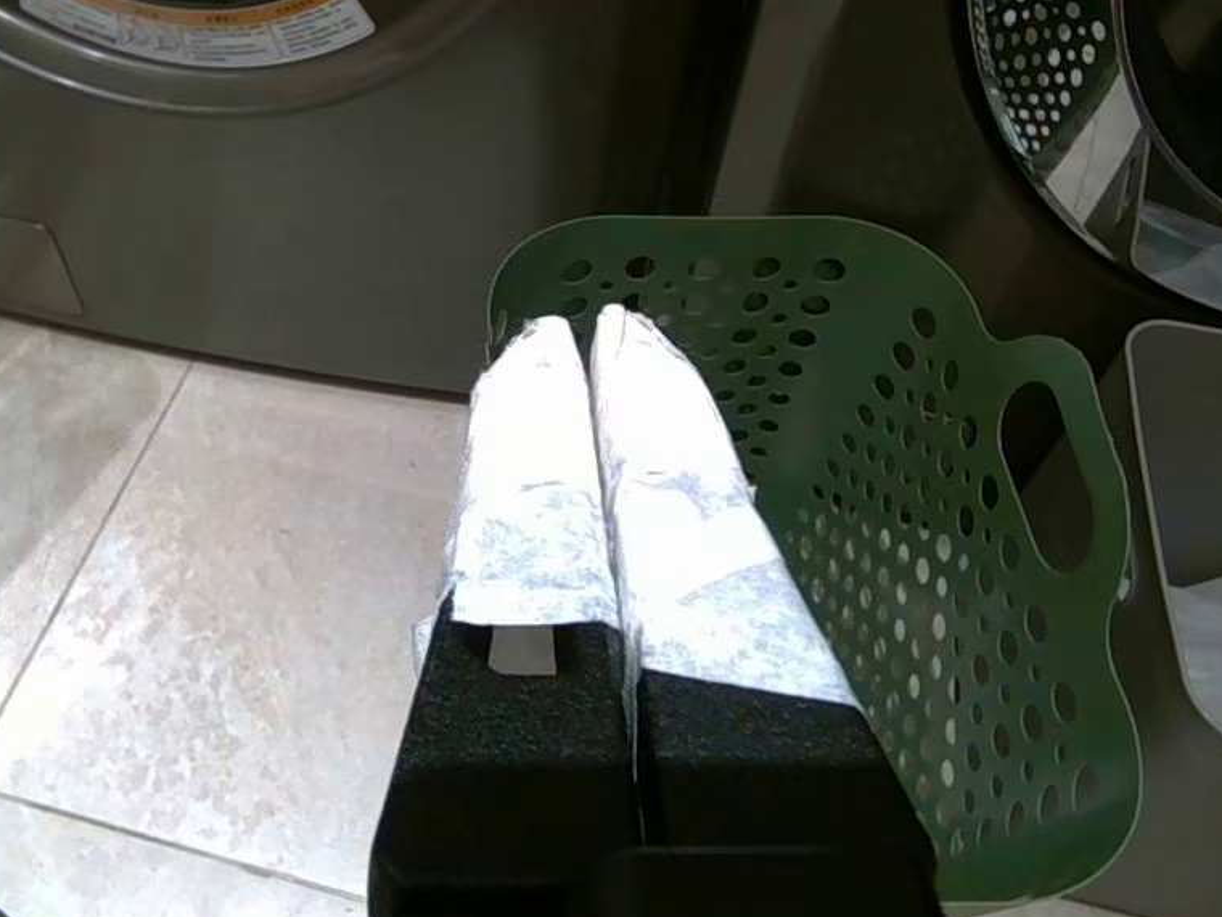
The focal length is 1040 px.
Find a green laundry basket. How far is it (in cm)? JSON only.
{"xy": [812, 308], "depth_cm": 68.9}
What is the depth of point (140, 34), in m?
0.701
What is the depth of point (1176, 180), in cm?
54.1
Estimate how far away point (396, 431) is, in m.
0.933
